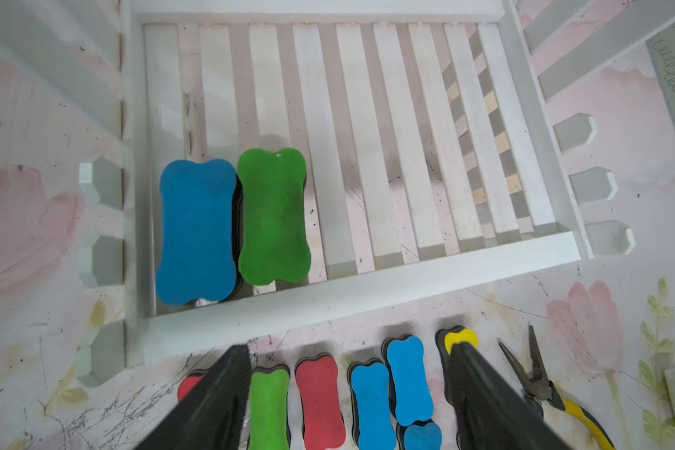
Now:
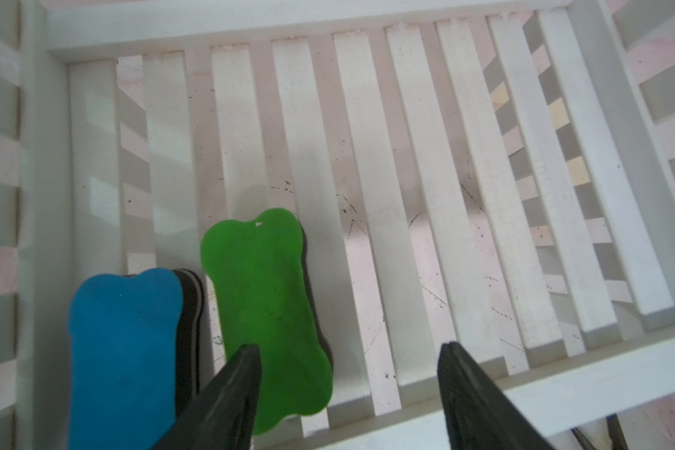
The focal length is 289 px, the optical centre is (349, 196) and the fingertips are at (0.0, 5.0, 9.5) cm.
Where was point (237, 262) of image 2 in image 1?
[260, 176]
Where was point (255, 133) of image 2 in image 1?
[279, 85]
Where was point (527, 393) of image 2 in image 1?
[457, 260]
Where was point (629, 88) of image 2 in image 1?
[531, 79]
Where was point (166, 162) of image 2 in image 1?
[217, 98]
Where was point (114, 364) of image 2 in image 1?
[191, 215]
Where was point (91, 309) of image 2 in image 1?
[175, 180]
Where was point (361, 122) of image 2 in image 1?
[353, 86]
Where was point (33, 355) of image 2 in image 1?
[135, 207]
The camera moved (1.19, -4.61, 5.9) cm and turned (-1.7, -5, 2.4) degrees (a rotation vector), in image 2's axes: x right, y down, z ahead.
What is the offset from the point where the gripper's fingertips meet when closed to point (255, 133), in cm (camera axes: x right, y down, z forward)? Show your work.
Match in image 1: (279, 85)
Lens distortion: small, but non-square pixels can throw off triangulation
Estimated depth ≈ 13.8 cm
Right of the camera = (x − centre x) × depth ÷ focal length = (255 − 349) × 13.8 ÷ 289 = -4.5 cm
Down from the camera = (y − centre y) × depth ÷ focal length = (133 − 196) × 13.8 ÷ 289 = -3.0 cm
From the fingertips = (right, down, depth) − fingertips = (-4.5, -3.0, 13.8) − (0.0, 5.0, 9.5) = (-4.5, -8.0, 4.3) cm
If I closed now, would that point be between the fingertips? no
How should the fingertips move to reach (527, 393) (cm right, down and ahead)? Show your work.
Match in image 1: (457, 260)
Lens distortion: small
Without the rotation = (457, 260) rotated by (1.7, 5, -2.4) degrees = (489, 248)
Disparity in y = 248 − 393 = -145 px
Pixels from centre = 248 − 196 = 52 px
Depth = (focal length × move down − pixels from centre × move ahead) ÷ disparity = (289 × (-4.61) − 52 × 5.9) ÷ (-145) = (-1332.29 − 306.8) ÷ (-145) = -1639.09 ÷ (-145) = 11.3 cm
Right of the camera ≈ 7.0 cm
Down from the camera ≈ 7.2 cm
From the fingertips = (right, down, depth) − fingertips = (7.0, 7.2, 11.3) − (0.0, 5.0, 9.5) = (7.0, 2.2, 1.8) cm
If I closed now, would that point be between the fingertips? no
